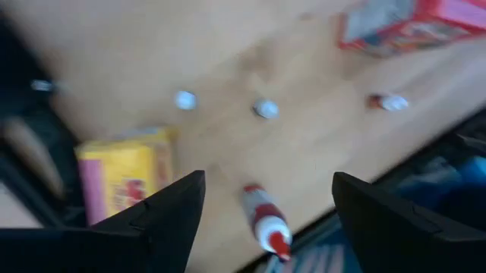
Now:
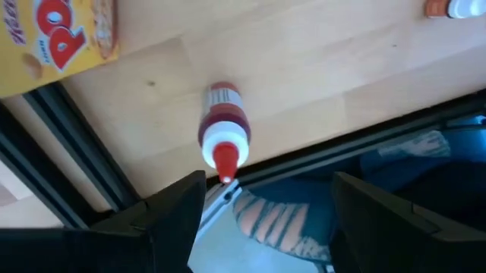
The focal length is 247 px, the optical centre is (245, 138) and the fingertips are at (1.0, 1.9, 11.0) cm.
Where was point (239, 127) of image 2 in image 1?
[277, 218]
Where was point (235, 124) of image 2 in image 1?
[274, 217]
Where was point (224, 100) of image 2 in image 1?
[259, 200]
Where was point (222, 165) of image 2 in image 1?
[278, 249]
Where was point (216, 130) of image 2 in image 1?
[263, 225]
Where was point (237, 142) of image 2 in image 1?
[281, 229]
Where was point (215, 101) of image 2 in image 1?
[252, 201]
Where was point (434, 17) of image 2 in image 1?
[376, 108]
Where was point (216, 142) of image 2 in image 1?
[268, 234]
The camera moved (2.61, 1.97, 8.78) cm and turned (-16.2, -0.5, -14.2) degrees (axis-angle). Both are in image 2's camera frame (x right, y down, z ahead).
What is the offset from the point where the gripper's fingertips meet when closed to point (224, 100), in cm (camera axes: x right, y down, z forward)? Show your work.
In image 1: (259, 200)
Lens distortion: small
With the camera's turn undone = (259, 200) rotated by (16.2, 0.5, 14.2) degrees = (254, 131)
Parallax in y = 131 - 100 = 31 px
Pixels from centre = 131 - 138 = -7 px
Depth = (focal length · move down - pixels from centre · move ahead) / parallax = (247 · 1.97 - (-7) · 8.78) / 31 = (486.59 - (-61.46)) / 31 = 548.05 / 31 = 17.7 cm
Right of the camera = (x - centre x) · depth / focal length = (224 - 245) · 17.7 / 247 = -1.5 cm
Down from the camera = (y - centre y) · depth / focal length = (100 - 138) · 17.7 / 247 = -2.7 cm
Offset = (right, down, depth) - fingertips = (-1.5, -2.7, 17.7) - (1.0, 1.9, 11.0) = (-2.5, -4.6, 6.7) cm
Between the fingers? no
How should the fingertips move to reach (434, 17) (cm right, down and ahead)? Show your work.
In image 1: (376, 108)
Lens distortion: small
With the camera's turn undone = (376, 108) rotated by (16.2, 0.5, 14.2) degrees = (399, 70)
Parallax in y = 70 - 17 = 53 px
Pixels from centre = 70 - 138 = -68 px
Depth = (focal length · move down - pixels from centre · move ahead) / parallax = (247 · 1.97 - (-68) · 8.78) / 53 = (486.59 - (-597.04)) / 53 = 1083.63 / 53 = 20.4 cm
Right of the camera ≈ 15.9 cm
Down from the camera ≈ -10.2 cm
Offset = (right, down, depth) - fingertips = (15.9, -10.2, 20.4) - (1.0, 1.9, 11.0) = (14.9, -12.1, 9.4) cm
Between the fingers? no
